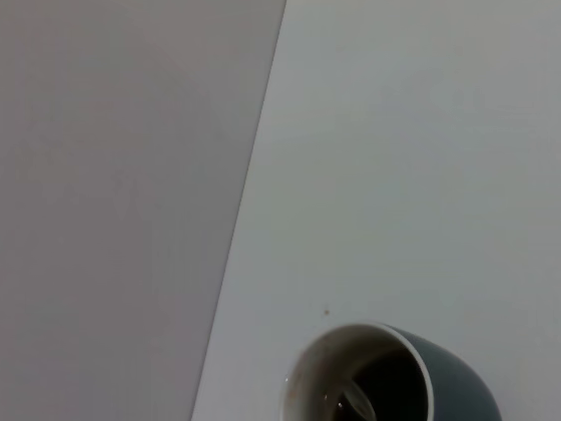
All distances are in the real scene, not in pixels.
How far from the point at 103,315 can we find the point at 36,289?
5.3 cm

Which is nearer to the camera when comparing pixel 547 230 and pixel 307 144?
pixel 547 230

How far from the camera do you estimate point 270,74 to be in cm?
57.0

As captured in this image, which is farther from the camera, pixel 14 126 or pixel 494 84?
pixel 494 84

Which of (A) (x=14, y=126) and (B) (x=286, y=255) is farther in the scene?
(B) (x=286, y=255)

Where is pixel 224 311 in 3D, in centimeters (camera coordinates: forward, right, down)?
(48.0, -4.4, 8.0)

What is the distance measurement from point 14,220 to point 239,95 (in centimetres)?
24.5

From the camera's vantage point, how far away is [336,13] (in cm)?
55.2

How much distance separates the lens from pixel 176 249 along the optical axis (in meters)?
0.453

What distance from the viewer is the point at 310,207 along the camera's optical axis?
0.470 metres

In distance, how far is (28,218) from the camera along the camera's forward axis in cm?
35.2

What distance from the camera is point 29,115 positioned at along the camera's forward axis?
357 mm

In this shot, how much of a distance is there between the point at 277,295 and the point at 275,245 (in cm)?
4.2

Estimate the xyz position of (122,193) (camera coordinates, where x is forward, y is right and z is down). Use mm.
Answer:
(414, -107, -11)

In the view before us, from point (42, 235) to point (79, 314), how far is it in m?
0.055

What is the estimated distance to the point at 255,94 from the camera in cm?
55.4

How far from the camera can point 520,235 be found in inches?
14.21

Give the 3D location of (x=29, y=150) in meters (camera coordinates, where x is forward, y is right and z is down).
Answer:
(0.356, -0.147, -0.035)

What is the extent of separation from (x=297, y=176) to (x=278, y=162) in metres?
0.027

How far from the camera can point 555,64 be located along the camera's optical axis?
39.8 centimetres

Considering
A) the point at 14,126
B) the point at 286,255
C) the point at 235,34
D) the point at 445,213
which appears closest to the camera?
the point at 14,126

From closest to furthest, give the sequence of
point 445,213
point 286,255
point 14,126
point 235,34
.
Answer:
point 14,126
point 445,213
point 286,255
point 235,34

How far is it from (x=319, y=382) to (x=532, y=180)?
176mm
